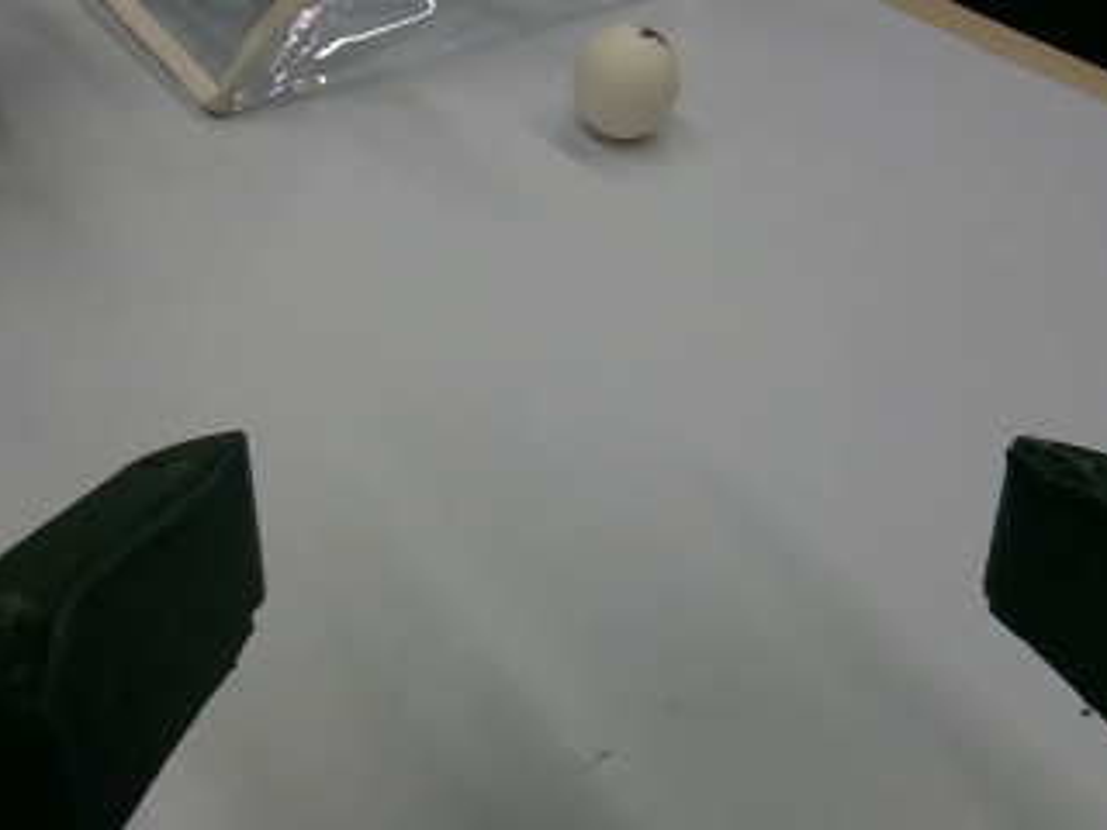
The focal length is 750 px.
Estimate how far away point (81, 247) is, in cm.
22.8
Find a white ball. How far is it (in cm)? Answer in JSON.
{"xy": [624, 81], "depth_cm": 26.5}
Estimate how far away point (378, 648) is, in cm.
15.8
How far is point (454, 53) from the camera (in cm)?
32.4
